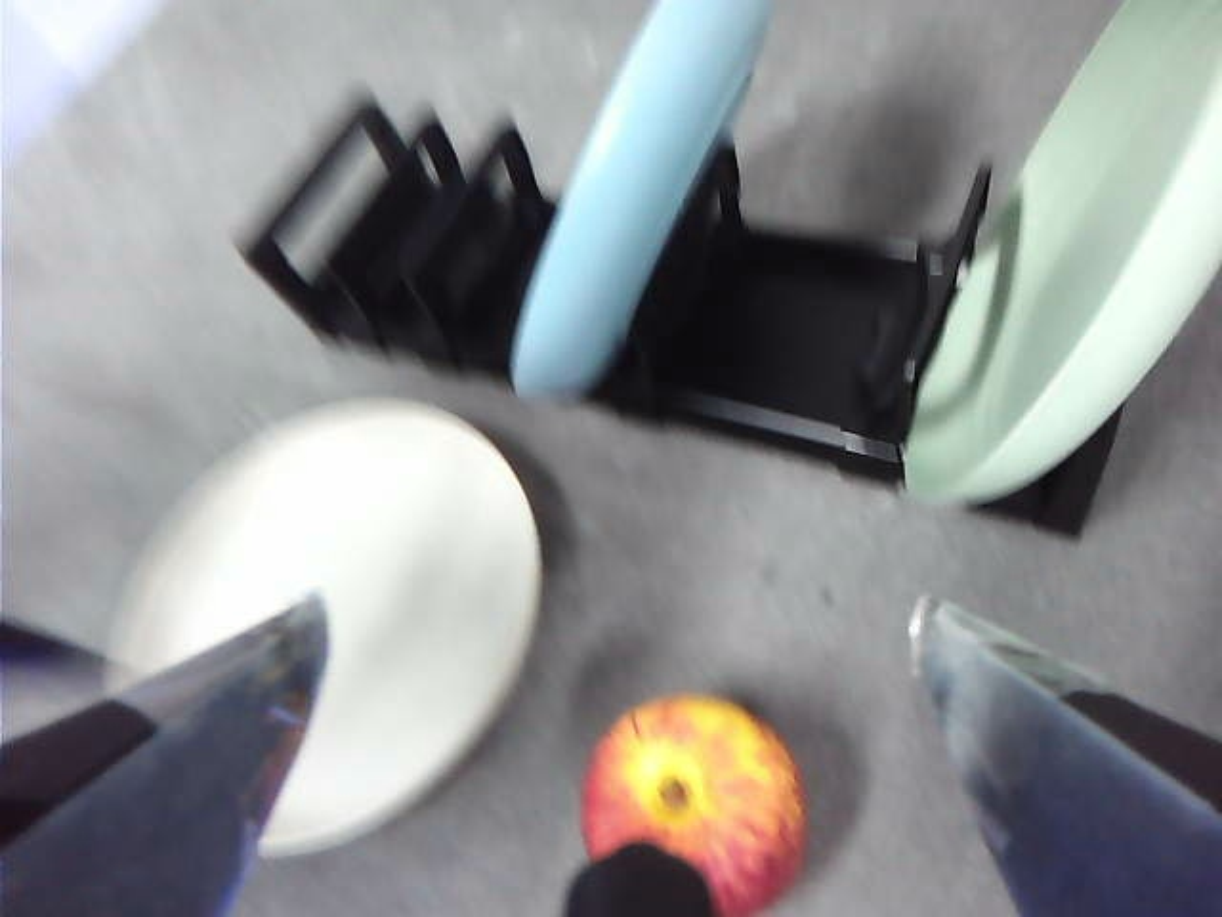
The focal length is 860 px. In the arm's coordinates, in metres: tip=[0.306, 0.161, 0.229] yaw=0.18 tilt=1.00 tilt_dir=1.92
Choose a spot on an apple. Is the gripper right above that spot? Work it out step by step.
Apple: at (690, 778)
Going straight down, the gripper lands at: (750, 827)
Error right in the picture ≈ -0.018 m
Error up in the picture ≈ 0.014 m
Picture right, in the arm's axes = (cos(yaw), sin(yaw)) = (cos(0.18), sin(0.18)) = (0.984, 0.179)
Picture up, in the arm's axes = (-sin(yaw), cos(yaw)) = (-0.179, 0.984)
Move = error right × picture right + error up × picture up = -0.018 × (0.984, 0.179) + 0.014 × (-0.179, 0.984) = (-0.020, 0.011) m
New position = tip + move = (0.306, 0.161) + (-0.020, 0.011) = (0.286, 0.172) m
Length of the move = √((-0.020)² + 0.011²) = 0.023 m
Lined up (within 0.02 m)? 0.023 ≥ 0.02, so no
